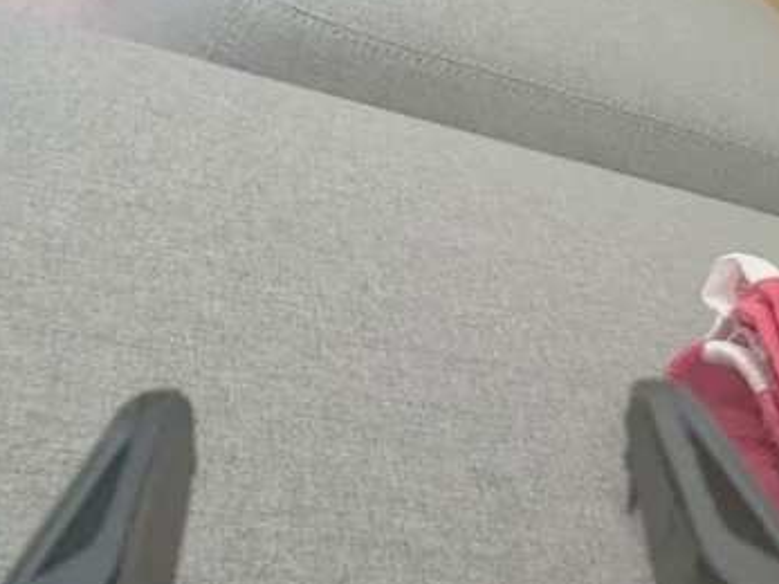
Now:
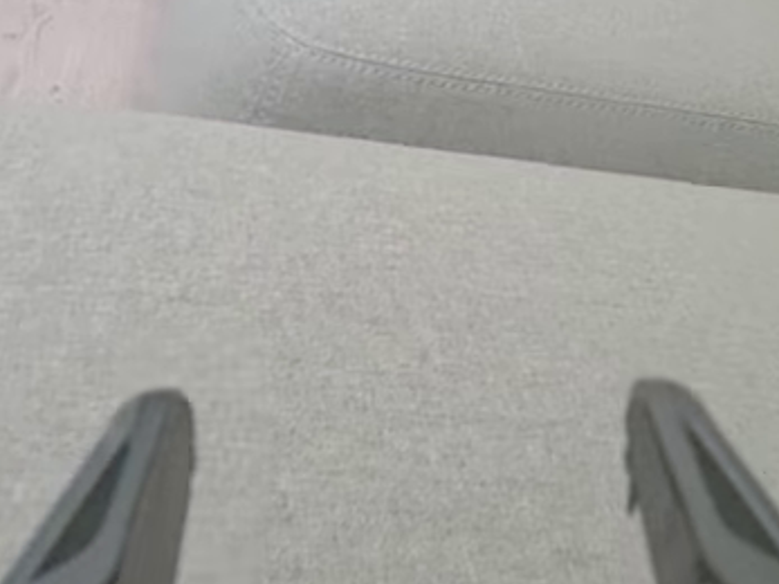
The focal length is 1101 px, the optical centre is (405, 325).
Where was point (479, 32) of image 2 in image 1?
[438, 9]
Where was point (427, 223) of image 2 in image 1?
[376, 171]
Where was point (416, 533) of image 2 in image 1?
[344, 438]
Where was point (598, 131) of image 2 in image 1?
[540, 119]
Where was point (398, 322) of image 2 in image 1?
[342, 253]
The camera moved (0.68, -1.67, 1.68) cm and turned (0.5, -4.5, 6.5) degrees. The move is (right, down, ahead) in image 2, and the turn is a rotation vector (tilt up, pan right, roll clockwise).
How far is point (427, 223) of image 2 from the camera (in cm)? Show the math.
Match in image 1: (376, 171)
Lens distortion: small
Corrected for the turn = (376, 171) rotated by (-0.5, 4.5, -6.5) degrees = (446, 180)
Shift in y = 180 - 223 = -43 px
Pixels from centre = 180 - 325 = -145 px
Depth = (focal length * move down - pixels from centre * move ahead) / shift = (1101 * (-1.67) - (-145) * 1.68) / (-43) = (-1838.67 - (-243.6)) / (-43) = -1595.07 / (-43) = 37.1 cm
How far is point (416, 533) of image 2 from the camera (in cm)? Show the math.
Match in image 1: (344, 438)
Lens distortion: small
Corrected for the turn = (344, 438) rotated by (-0.5, 4.5, -6.5) degrees = (444, 449)
Shift in y = 449 - 533 = -84 px
Pixels from centre = 449 - 325 = 124 px
Depth = (focal length * move down - pixels from centre * move ahead) / shift = (1101 * (-1.67) - 124 * 1.68) / (-84) = (-1838.67 - 208.32) / (-84) = -2046.99 / (-84) = 24.4 cm
